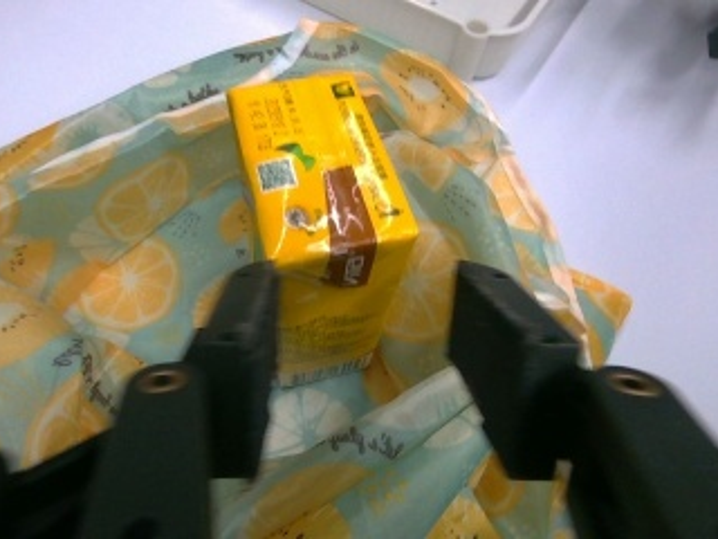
open gripper how much for the yellow juice carton? Answer in meters.
Answer:
0.039
Now find how far the yellow juice carton seen at (337, 230) is from the small code square seen at (274, 171). Answer in meters.
Answer:
0.024
